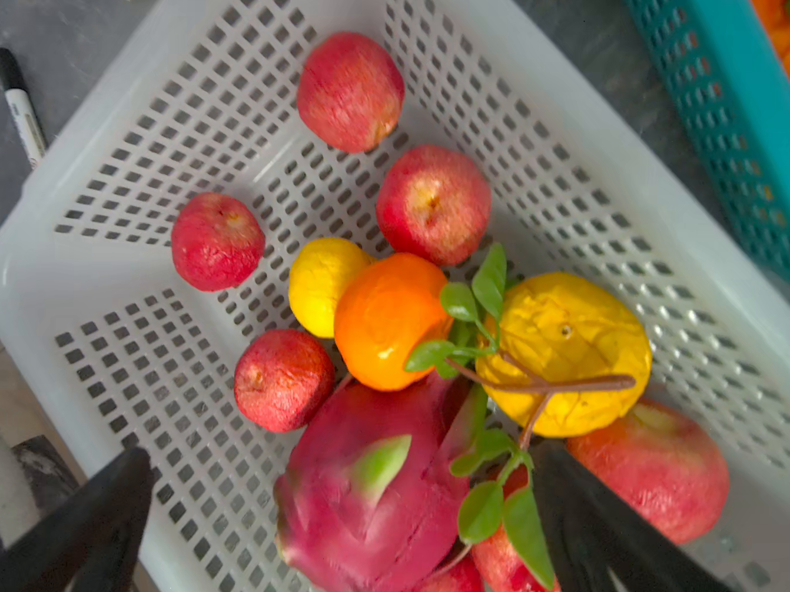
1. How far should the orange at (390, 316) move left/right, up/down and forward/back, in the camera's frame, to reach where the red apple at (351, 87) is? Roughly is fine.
left by 1 in, then up by 4 in, then forward by 1 in
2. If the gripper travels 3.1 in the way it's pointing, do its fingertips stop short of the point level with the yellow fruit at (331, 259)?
yes
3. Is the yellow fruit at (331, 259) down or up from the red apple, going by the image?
down
